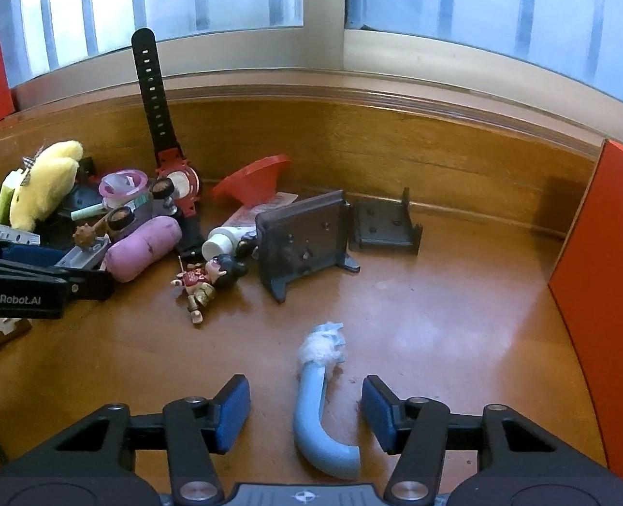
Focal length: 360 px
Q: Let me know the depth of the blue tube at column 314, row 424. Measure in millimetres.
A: I'd say 133 millimetres.
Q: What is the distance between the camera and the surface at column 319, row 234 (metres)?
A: About 0.222 metres.
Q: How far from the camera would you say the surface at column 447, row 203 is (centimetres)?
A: Looks like 29.7 centimetres.
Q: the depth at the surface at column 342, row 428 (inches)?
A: Approximately 5.9 inches.
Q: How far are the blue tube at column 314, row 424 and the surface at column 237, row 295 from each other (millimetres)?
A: Straight line: 107 millimetres.
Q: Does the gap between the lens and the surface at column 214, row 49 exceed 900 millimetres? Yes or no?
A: no
